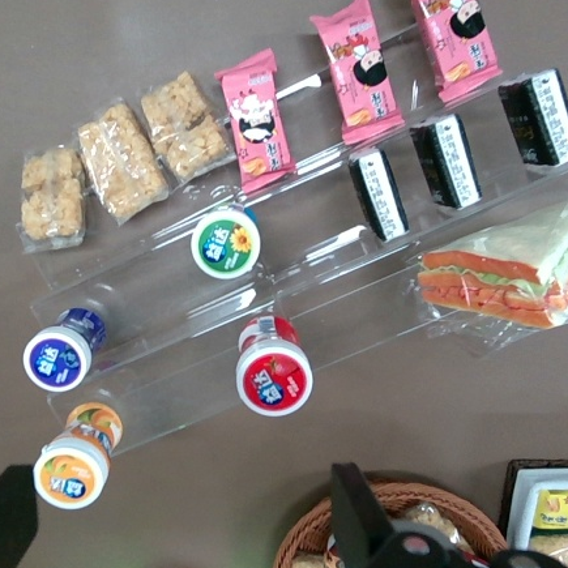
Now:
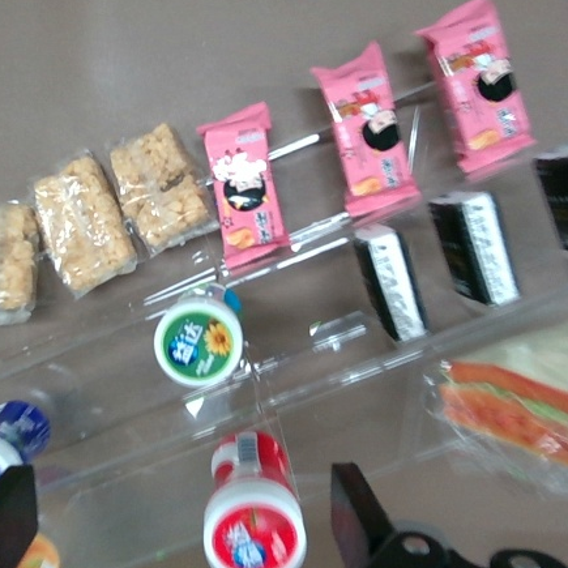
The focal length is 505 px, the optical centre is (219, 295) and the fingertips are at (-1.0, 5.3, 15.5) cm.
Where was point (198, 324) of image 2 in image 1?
[225, 229]
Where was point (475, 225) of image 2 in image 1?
[446, 142]
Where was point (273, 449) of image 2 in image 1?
[287, 326]
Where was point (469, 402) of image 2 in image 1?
[439, 283]
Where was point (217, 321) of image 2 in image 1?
[240, 226]
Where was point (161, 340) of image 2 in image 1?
[196, 242]
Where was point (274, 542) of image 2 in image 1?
[289, 383]
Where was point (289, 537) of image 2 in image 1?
[300, 378]
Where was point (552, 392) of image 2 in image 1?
[496, 263]
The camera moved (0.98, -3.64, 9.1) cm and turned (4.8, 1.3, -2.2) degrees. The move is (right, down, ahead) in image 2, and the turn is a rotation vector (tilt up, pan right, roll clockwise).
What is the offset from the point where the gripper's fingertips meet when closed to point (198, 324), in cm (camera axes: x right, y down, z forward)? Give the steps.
Match in image 1: (225, 229)
Lens distortion: small
Corrected for the turn = (225, 229) rotated by (-4.8, -1.3, 2.2) degrees = (215, 272)
Shift in y = 272 - 324 = -52 px
Pixels from centre = 272 - 295 = -23 px
Depth = (focal length × move down - pixels from centre × move ahead) / shift = (505 × (-3.64) - (-23) × 9.1) / (-52) = (-1838.2 - (-209.3)) / (-52) = -1628.9 / (-52) = 31.3 cm
Right of the camera = (x - centre x) × depth / focal length = (198 - 219) × 31.3 / 505 = -1.3 cm
Down from the camera = (y - centre y) × depth / focal length = (324 - 295) × 31.3 / 505 = 1.8 cm
From the fingertips = (right, down, depth) - fingertips = (-1.3, 1.8, 31.3) - (-1.0, 5.3, 15.5) = (-0.3, -3.5, 15.8) cm
Is that point where the fingertips would close? no
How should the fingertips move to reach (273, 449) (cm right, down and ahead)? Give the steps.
Match in image 1: (287, 326)
Lens distortion: small
Corrected for the turn = (287, 326) rotated by (-4.8, -1.3, 2.2) degrees = (274, 371)
Shift in y = 371 - 449 = -78 px
Pixels from centre = 371 - 295 = 76 px
Depth = (focal length × move down - pixels from centre × move ahead) / shift = (505 × (-3.64) - 76 × 9.1) / (-78) = (-1838.2 - 691.6) / (-78) = -2529.8 / (-78) = 32.4 cm
Right of the camera = (x - centre x) × depth / focal length = (273 - 219) × 32.4 / 505 = 3.5 cm
Down from the camera = (y - centre y) × depth / focal length = (449 - 295) × 32.4 / 505 = 9.9 cm
From the fingertips = (right, down, depth) - fingertips = (3.5, 9.9, 32.4) - (-1.0, 5.3, 15.5) = (4.5, 4.6, 16.9) cm
Is that point where the fingertips would close? no
